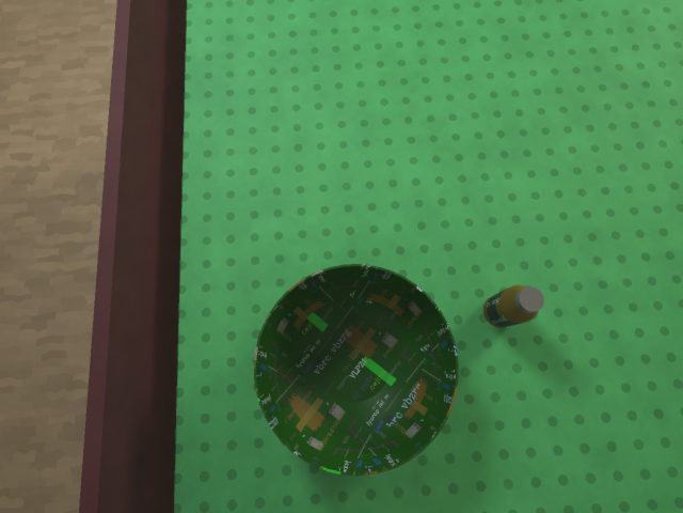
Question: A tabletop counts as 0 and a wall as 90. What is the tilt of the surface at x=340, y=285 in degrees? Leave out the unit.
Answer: 60

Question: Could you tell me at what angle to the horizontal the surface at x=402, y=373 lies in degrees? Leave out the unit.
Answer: 35

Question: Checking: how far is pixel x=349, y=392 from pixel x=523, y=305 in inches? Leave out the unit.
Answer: 10

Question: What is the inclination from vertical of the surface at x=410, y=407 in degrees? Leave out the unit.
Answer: 43

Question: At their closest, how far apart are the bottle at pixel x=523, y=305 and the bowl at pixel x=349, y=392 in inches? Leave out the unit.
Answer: 3

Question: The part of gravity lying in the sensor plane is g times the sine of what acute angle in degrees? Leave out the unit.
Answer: 15

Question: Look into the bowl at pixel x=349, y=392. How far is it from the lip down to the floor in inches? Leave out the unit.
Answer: 4

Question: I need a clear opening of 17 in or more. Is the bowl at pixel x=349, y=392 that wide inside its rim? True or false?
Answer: false

